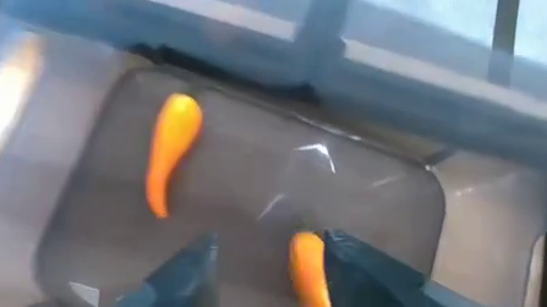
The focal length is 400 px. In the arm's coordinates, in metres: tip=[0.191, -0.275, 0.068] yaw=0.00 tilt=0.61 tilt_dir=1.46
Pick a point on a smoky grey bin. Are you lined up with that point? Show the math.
Smoky grey bin: pixel (246, 202)
Going straight down, the gripper lands at: (252, 259)
Error right in the image ≈ -0.003 m
Error up in the image ≈ 0.026 m
Image right, in the arm's axes = (cos(yaw), sin(yaw)) = (cos(0.00), sin(0.00)) = (1.000, 0.000)
Image up, in the arm's axes = (-sin(yaw), cos(yaw)) = (0.000, 1.000)
Move = error right * image right + error up * image up = -0.003 * (1.000, 0.000) + 0.026 * (0.000, 1.000) = (-0.003, 0.026) m
Target = tip + move = (0.191, -0.275) + (-0.003, 0.026) = (0.188, -0.249) m
Distance to move = sqrt((-0.003)^2 + 0.026^2) = 0.026 m
Lined up (within 0.02 m)? 0.026 >= 0.02, so no
